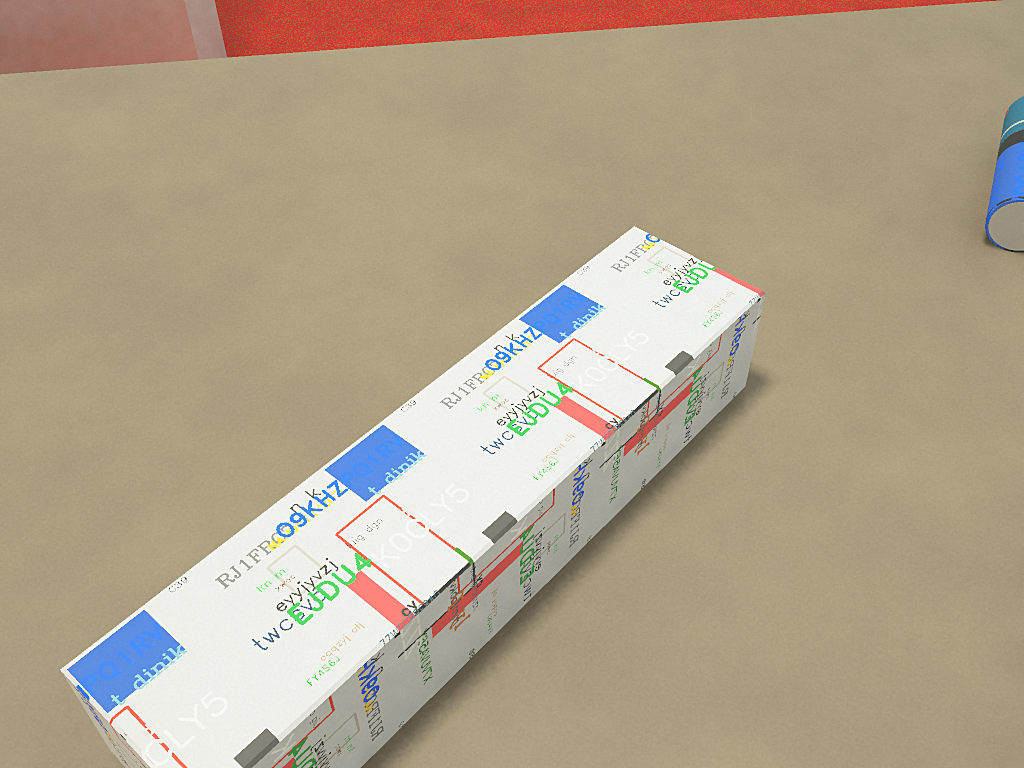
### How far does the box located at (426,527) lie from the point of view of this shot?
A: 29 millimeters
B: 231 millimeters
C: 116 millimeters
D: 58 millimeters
B

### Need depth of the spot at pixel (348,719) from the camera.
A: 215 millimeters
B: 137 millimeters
A

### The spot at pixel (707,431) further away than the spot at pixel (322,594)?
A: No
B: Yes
B

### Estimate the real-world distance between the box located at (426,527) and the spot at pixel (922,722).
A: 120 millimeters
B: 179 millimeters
A

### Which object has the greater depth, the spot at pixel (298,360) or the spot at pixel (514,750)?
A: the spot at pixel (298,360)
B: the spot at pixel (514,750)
A

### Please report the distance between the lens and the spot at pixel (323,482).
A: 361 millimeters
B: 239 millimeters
B

